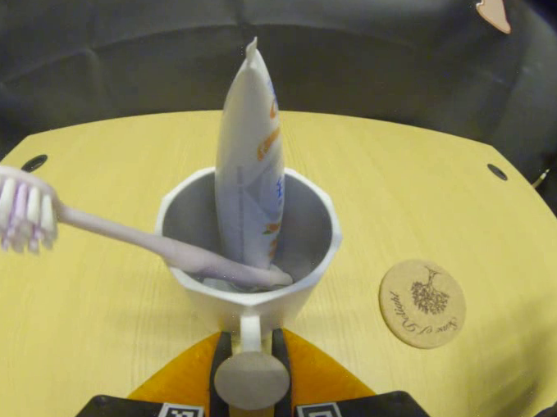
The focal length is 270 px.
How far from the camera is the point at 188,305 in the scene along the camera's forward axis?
0.174 m

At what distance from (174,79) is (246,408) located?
0.549 m

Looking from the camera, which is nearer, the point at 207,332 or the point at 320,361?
the point at 320,361

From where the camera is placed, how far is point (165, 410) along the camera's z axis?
0.177 ft

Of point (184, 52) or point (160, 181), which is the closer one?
point (160, 181)

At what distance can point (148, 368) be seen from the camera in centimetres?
12.9

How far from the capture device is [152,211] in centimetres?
24.6

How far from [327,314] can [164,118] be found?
18.10 inches

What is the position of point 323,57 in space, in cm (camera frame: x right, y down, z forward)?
(9.6, -32.7, 42.1)

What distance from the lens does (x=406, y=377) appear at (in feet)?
0.466

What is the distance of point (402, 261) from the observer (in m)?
0.227

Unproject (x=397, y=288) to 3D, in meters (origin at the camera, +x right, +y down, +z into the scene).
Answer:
(0.106, 0.076, 0.202)

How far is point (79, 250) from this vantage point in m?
0.195

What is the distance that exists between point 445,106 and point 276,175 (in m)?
0.627

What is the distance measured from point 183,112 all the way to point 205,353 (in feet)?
1.585

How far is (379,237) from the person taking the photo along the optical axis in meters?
0.251

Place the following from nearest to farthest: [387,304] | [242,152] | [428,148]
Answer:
[242,152] → [387,304] → [428,148]

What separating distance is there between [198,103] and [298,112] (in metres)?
0.200

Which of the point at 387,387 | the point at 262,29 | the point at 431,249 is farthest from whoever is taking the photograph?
the point at 262,29

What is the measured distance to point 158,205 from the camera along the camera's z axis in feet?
0.835

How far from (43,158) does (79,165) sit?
0.390 ft

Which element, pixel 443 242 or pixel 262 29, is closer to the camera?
pixel 443 242

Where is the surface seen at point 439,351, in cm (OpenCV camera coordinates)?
(14.2, 13.0, 15.8)
